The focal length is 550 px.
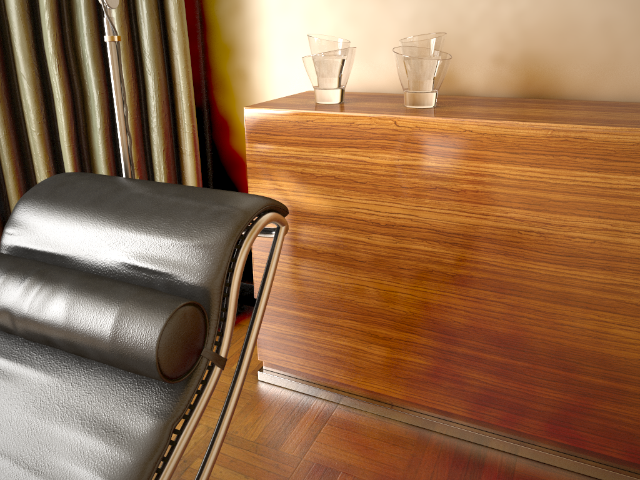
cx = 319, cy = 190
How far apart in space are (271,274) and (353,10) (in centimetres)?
104

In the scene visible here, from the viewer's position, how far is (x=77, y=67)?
5.94 ft

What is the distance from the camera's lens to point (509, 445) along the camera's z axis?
1477 mm

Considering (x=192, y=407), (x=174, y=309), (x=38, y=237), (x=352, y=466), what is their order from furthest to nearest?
1. (x=352, y=466)
2. (x=38, y=237)
3. (x=192, y=407)
4. (x=174, y=309)

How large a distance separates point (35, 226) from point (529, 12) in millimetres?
1381

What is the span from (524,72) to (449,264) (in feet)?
2.08

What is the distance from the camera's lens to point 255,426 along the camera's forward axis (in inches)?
63.1

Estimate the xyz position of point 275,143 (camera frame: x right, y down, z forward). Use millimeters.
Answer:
(-123, -129, 1525)

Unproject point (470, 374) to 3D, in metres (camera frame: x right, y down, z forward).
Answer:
(0.40, 0.49, 1.46)

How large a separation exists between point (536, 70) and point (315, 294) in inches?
35.8

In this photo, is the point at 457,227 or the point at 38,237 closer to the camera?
the point at 38,237

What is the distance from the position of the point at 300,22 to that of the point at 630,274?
125 cm

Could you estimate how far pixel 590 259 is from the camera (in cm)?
125

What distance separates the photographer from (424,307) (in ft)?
4.80

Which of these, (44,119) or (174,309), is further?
(44,119)

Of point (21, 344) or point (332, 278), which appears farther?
point (332, 278)

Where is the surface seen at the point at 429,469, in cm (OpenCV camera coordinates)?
(29, 73, 144)

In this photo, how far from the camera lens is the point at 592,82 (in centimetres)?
155

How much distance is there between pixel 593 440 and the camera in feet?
4.47

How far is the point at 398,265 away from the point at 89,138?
1125 millimetres

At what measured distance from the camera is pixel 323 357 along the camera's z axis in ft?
5.43

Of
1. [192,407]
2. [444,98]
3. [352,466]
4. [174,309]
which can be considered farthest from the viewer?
[444,98]

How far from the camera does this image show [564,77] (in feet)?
5.16
